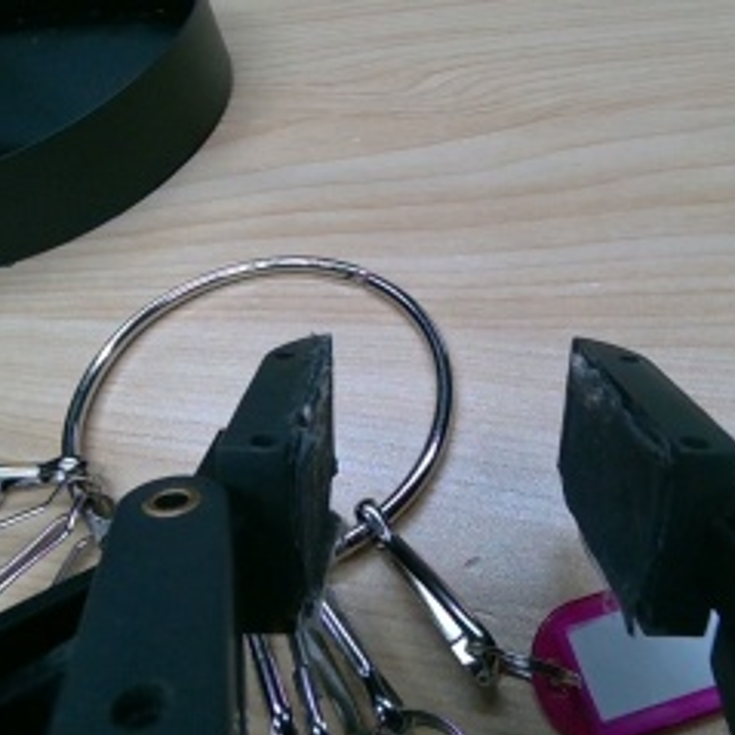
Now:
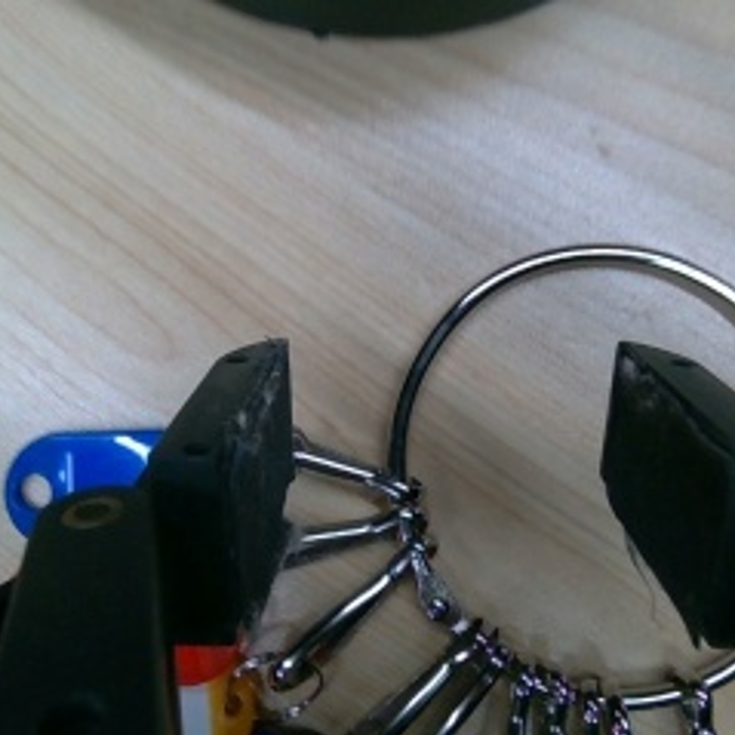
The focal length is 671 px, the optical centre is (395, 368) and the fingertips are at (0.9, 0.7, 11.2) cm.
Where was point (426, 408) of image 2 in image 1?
[100, 422]
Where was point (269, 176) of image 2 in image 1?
out of view
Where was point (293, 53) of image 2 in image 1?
out of view
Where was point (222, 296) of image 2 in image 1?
out of view
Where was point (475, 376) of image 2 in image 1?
[136, 388]
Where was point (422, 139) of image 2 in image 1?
[80, 282]
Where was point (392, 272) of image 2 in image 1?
[68, 355]
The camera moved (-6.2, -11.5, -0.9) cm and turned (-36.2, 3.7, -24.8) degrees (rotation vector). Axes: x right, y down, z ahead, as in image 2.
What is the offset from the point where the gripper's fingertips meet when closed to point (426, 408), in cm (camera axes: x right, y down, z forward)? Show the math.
In image 1: (100, 422)
Lens distortion: small
With the camera's turn undone = (100, 422) rotated by (36.2, -3.7, 24.8) degrees = (81, -233)
Shift in y = -233 − 408 = -641 px
Pixels from centre = -233 − 368 = -601 px
Depth = (focal length × move down − pixels from centre × move ahead) / shift = (671 × (-11.5) − (-601) × (-0.9)) / (-641) = (-7716.5 − 540.9) / (-641) = -8257.4 / (-641) = 12.9 cm
Right of the camera = (x − centre x) × depth / focal length = (426 − 395) × 12.9 / 671 = 0.6 cm
Down from the camera = (y − centre y) × depth / focal length = (408 − 368) × 12.9 / 671 = 0.8 cm
From the fingertips = (right, down, depth) − fingertips = (0.6, 0.8, 12.9) − (0.9, 0.7, 11.2) = (-0.3, 0.1, 1.7) cm
Between the fingers? no
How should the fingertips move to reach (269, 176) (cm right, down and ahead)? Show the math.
In image 1: out of view, so can't triangulate
Depth ≈ 12.9 cm
Right of the camera = (x − centre x) × depth / focal length = (269 − 395) × 12.9 / 671 = -2.4 cm
Down from the camera = (y − centre y) × depth / focal length = (176 − 368) × 12.9 / 671 = -3.7 cm
From the fingertips = (right, down, depth) − fingertips = (-2.4, -3.7, 12.9) − (0.9, 0.7, 11.2) = (-3.3, -4.4, 1.7) cm
Between the fingers? no
